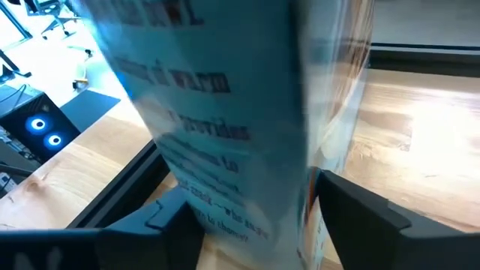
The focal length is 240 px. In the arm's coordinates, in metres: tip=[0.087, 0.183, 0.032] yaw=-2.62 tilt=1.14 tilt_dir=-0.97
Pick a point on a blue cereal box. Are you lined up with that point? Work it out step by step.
Blue cereal box: pixel (226, 112)
Spot straight below the gripper: (273, 231)
Error right in the picture ≈ -0.003 m
Error up in the picture ≈ -0.027 m (measured parallel to the ground, though from here the point appears above the landing spot)
Picture right, in the arm's axes = (cos(yaw), sin(yaw)) = (cos(-2.62), sin(-2.62)) = (-0.867, -0.498)
Picture up, in the arm's axes = (-sin(yaw), cos(yaw)) = (0.498, -0.867)
Move = error right × picture right + error up × picture up = -0.003 × (-0.867, -0.498) + (-0.027) × (0.498, -0.867) = (-0.011, 0.025) m
Goal = tip + move = (0.087, 0.183) + (-0.011, 0.025) = (0.076, 0.208) m
Length of the move = √((-0.011)² + 0.025²) = 0.027 m
Lined up (within 0.02 m)? 0.027 ≥ 0.02, so no
